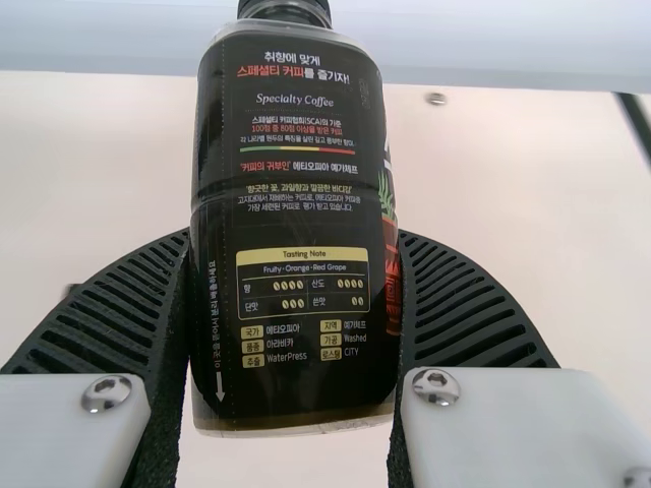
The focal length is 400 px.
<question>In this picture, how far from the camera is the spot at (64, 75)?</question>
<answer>35.2 centimetres.</answer>
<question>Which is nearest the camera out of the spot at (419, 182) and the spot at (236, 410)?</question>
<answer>The spot at (236, 410).</answer>
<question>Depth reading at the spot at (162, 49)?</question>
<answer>38.0 centimetres.</answer>
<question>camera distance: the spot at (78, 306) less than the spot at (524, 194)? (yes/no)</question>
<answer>Yes.</answer>
